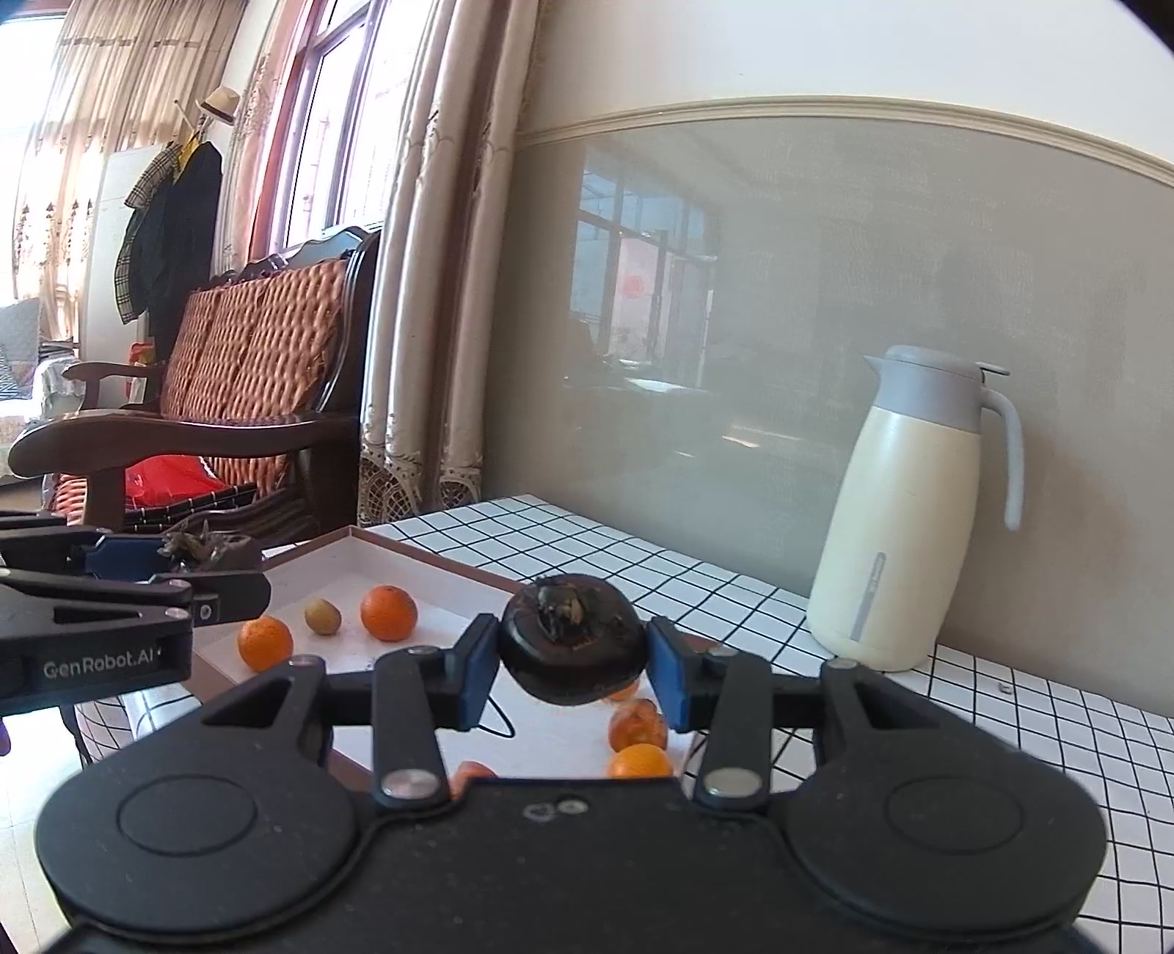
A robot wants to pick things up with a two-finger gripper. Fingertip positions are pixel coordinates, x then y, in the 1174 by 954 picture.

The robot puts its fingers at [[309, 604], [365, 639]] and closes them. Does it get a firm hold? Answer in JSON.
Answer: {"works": false, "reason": "slips"}

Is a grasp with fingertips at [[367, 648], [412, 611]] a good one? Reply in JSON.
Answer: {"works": true}

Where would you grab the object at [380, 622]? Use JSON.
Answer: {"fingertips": [[352, 613], [420, 648]]}

